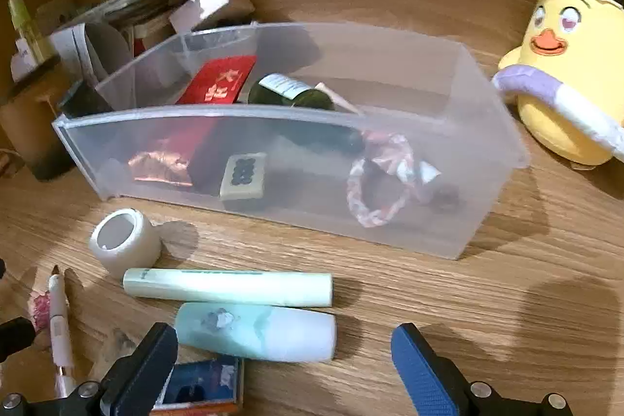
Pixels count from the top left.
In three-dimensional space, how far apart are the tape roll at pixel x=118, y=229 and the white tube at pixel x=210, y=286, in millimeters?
It's about 75 millimeters.
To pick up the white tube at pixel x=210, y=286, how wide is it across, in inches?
I'd say 0.6 inches.
